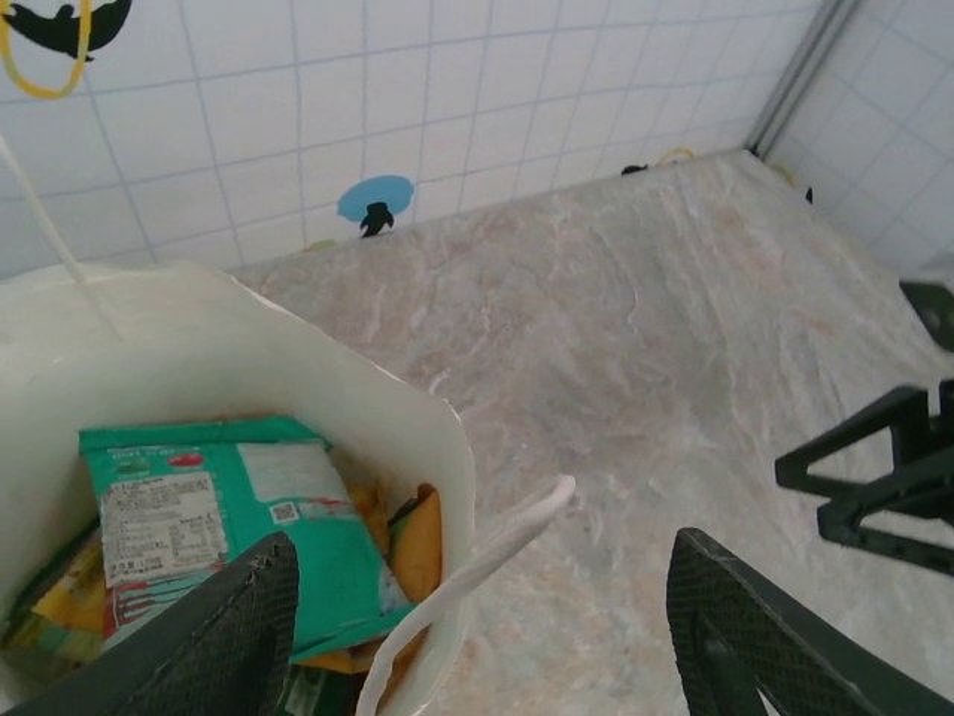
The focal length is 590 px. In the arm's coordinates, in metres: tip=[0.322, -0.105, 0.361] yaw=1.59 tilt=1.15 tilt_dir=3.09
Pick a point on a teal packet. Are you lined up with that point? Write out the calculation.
Teal packet: at (190, 495)
Spot straight below the gripper: (475, 580)
Offset right in the image ~ -0.119 m
Offset up in the image ~ 0.095 m
Image right, in the arm's axes = (cos(yaw), sin(yaw)) = (cos(1.59), sin(1.59)) = (-0.019, 1.000)
Image up, in the arm's axes = (-sin(yaw), cos(yaw)) = (-1.000, -0.019)
Move = offset right * image right + offset up * image up = -0.119 * (-0.019, 1.000) + 0.095 * (-1.000, -0.019) = (-0.093, -0.121) m
Target = tip + move = (0.322, -0.105) + (-0.093, -0.121) = (0.229, -0.226) m
Distance to move = sqrt((-0.093)**2 + (-0.121)**2) = 0.153 m
Lined up (within 0.02 m)? 0.153 >= 0.02, so no
